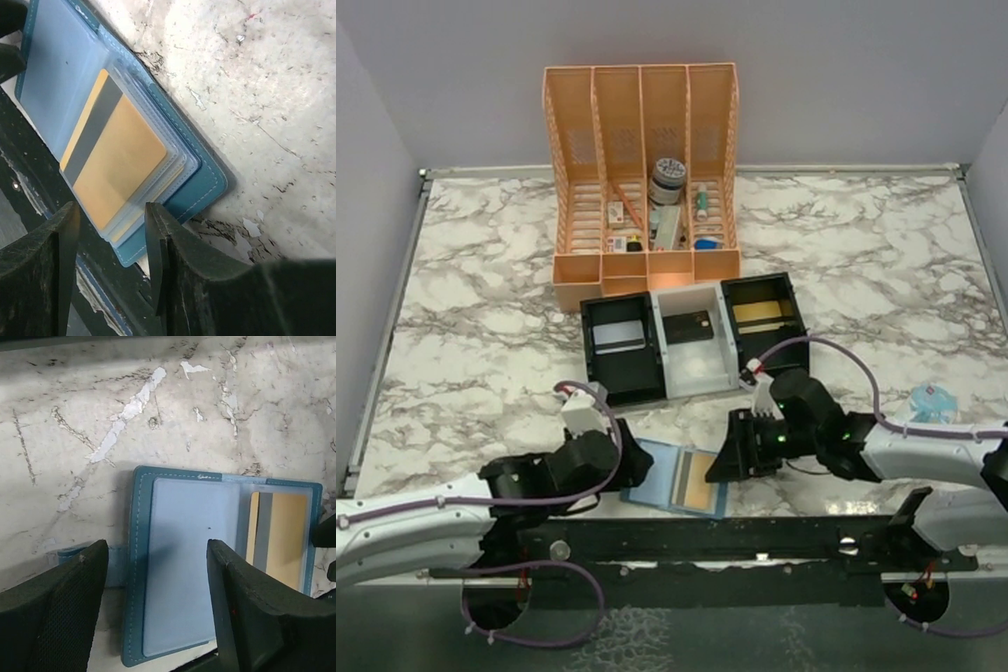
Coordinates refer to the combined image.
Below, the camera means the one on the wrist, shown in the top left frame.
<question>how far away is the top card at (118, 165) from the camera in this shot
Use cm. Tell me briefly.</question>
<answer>Its depth is about 16.3 centimetres.</answer>
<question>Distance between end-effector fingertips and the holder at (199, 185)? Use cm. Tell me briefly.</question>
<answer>approx 4.3 centimetres</answer>
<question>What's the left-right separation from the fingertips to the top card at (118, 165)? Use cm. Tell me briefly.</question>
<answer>Approximately 0.3 centimetres to the right.</answer>
